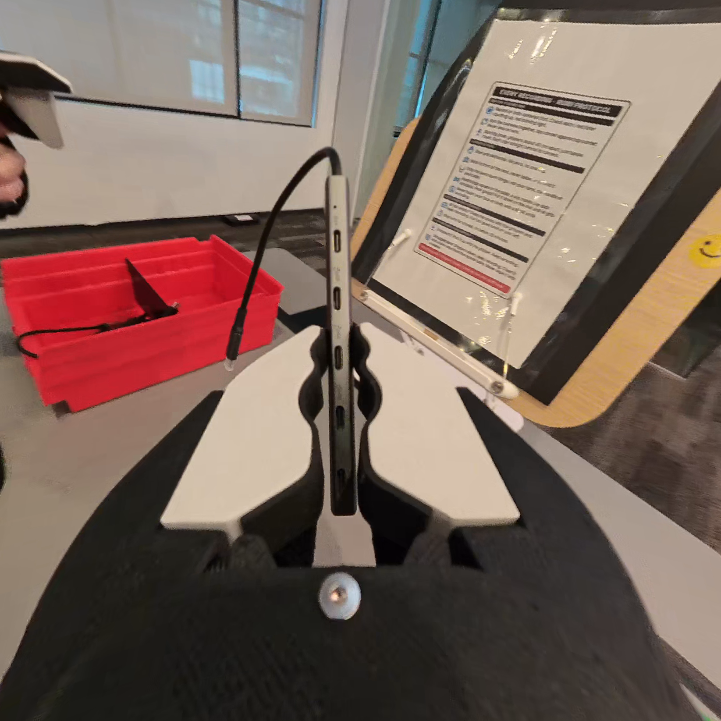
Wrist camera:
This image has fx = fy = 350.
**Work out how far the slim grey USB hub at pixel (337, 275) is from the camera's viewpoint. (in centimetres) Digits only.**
12.6

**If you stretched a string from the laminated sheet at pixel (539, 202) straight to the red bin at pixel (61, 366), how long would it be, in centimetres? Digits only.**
49.1

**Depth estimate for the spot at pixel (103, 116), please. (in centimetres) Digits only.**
207.7

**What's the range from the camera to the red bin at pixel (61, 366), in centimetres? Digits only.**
34.1

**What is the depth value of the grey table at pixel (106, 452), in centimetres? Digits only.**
36.1

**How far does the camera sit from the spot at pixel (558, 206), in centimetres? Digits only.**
32.4

